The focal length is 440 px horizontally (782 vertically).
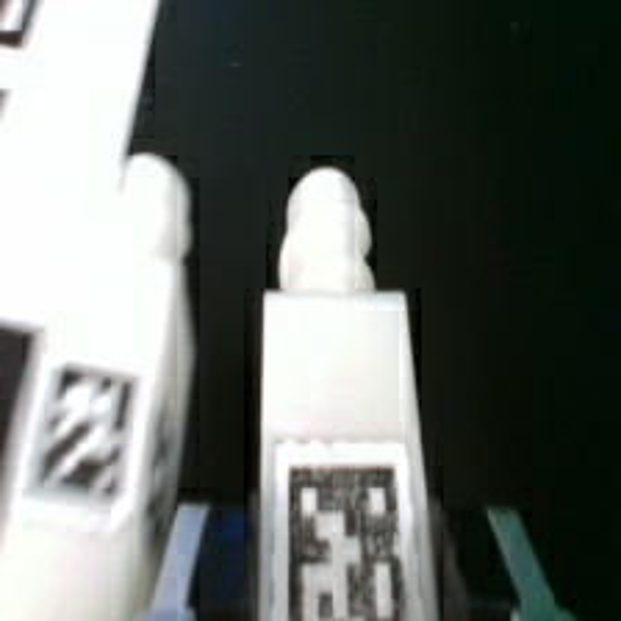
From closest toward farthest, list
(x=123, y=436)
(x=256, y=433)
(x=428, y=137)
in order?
1. (x=123, y=436)
2. (x=256, y=433)
3. (x=428, y=137)

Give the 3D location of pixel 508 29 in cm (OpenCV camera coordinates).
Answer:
(9.5, -7.6, 21.5)

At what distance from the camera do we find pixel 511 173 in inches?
7.16

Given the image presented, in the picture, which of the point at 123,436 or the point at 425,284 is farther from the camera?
the point at 425,284

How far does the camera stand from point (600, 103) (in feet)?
0.670

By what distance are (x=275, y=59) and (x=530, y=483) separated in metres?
0.133

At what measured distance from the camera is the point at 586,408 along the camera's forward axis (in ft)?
0.494

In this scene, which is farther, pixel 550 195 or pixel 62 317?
pixel 550 195

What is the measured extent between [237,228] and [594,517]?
0.422 ft

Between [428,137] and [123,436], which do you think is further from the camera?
[428,137]

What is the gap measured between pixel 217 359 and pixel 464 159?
111 mm

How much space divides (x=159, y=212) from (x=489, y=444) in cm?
10.9

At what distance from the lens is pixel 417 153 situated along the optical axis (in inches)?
7.05

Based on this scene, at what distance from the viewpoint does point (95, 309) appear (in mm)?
107

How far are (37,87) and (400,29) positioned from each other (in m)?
0.152

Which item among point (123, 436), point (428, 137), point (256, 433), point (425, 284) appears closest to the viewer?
point (123, 436)

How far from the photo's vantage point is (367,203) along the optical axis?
0.549 ft

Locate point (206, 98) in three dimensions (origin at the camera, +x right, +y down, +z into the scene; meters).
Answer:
(-0.043, -0.046, 0.175)

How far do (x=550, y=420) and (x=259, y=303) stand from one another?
0.100 metres

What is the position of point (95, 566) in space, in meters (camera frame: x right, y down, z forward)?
(-0.045, 0.030, 0.091)

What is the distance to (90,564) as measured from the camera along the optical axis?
91 millimetres

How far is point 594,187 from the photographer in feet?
0.608

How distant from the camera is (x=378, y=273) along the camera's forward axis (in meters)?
0.158
